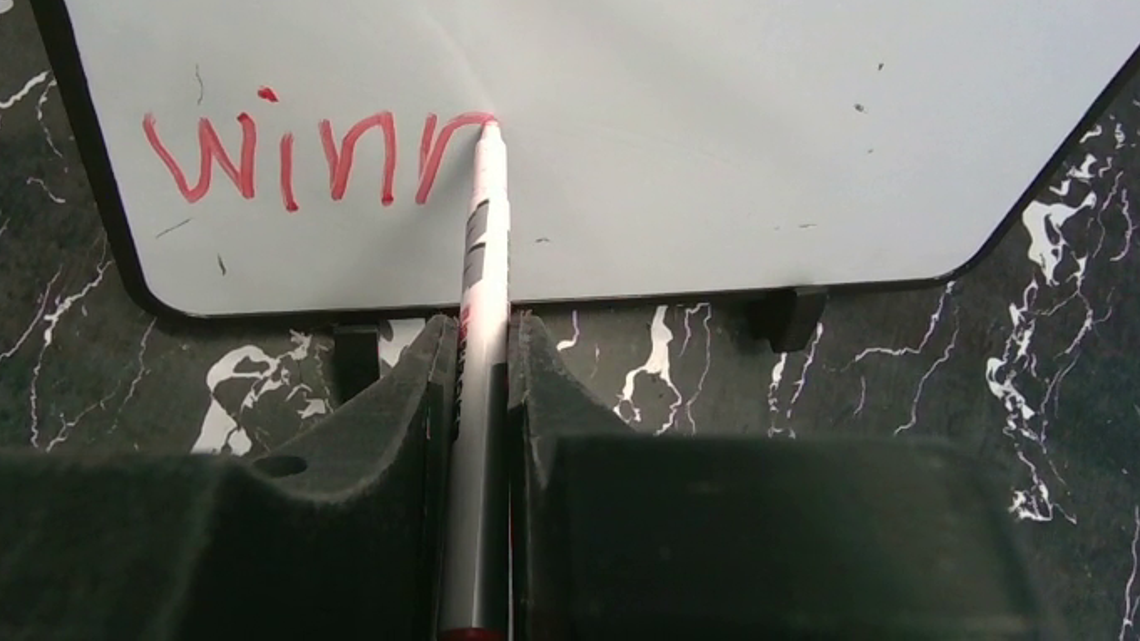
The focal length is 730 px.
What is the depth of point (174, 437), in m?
0.231
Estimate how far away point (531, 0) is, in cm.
16.8
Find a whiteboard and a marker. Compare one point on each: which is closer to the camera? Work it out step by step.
Whiteboard: at (794, 54), depth ≈ 19.0 cm
Marker: at (477, 491), depth ≈ 10.5 cm
Depths: 10.5 < 19.0
Closer: marker
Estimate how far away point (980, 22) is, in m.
0.192
